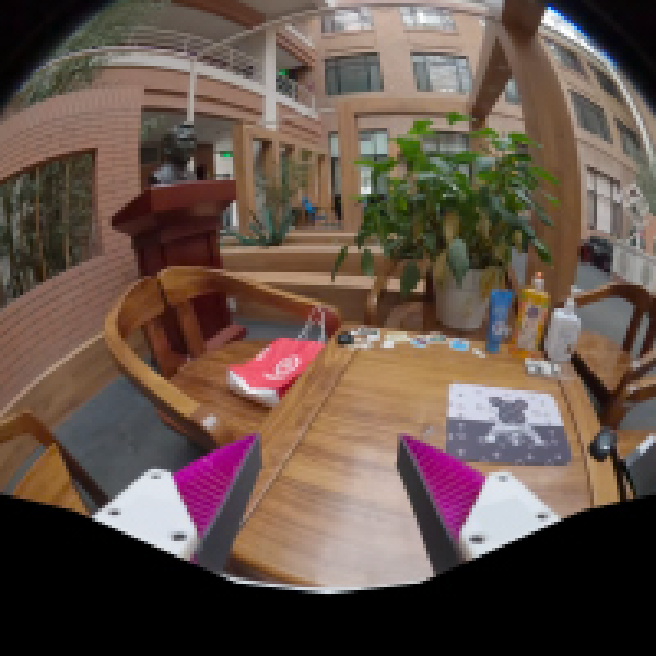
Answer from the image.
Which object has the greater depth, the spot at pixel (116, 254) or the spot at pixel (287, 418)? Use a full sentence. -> Of the spot at pixel (116, 254) and the spot at pixel (287, 418), the more remote from the camera is the spot at pixel (116, 254).
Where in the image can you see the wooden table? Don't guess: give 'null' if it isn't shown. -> (339, 428)
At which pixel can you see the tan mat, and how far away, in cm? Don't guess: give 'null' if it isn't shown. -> null
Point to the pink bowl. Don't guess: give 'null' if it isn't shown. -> null
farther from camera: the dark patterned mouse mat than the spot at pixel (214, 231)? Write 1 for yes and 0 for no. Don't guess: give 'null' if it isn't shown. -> 0
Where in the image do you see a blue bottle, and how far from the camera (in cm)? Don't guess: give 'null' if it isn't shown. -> (500, 313), 61.4 centimetres
